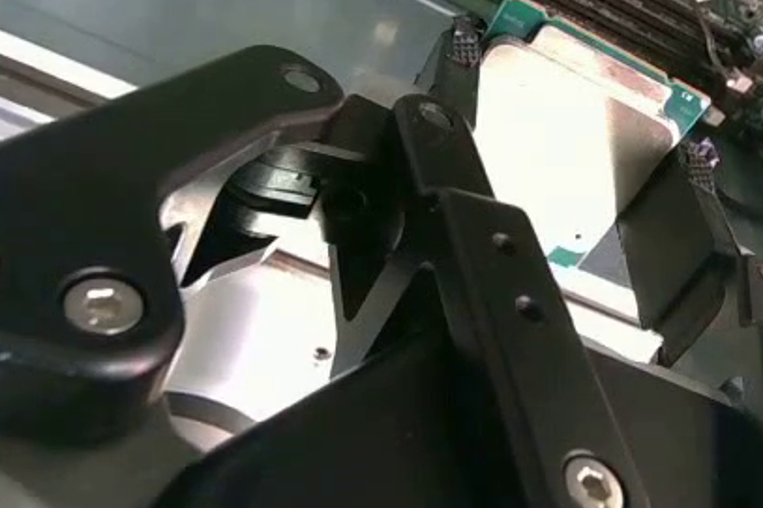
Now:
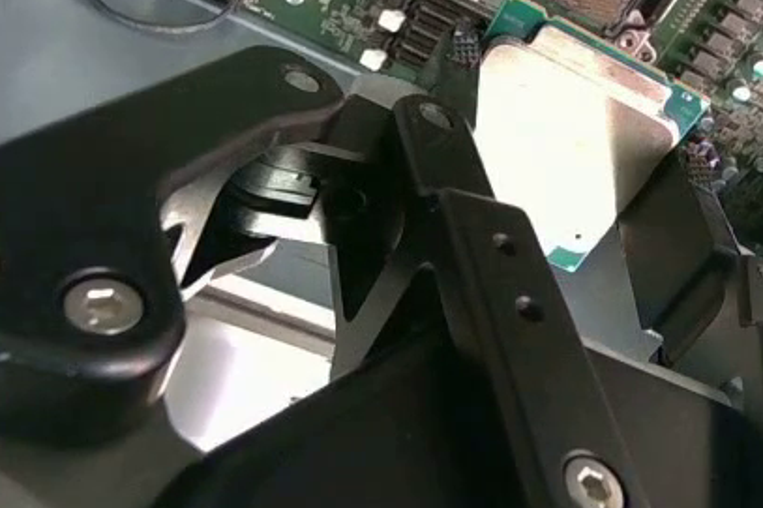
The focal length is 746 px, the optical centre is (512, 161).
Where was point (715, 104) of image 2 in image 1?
out of view
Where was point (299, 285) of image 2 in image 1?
hidden
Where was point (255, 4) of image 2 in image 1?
out of view
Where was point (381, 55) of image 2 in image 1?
out of view
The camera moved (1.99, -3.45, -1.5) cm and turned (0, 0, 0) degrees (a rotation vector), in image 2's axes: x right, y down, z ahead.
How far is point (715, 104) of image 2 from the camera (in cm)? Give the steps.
Same point in image 1: out of view, so can't triangulate
Estimated depth ≈ 34.1 cm
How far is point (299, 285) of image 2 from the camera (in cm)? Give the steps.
Same point in image 1: hidden, so can't triangulate
Estimated depth ≈ 21.6 cm
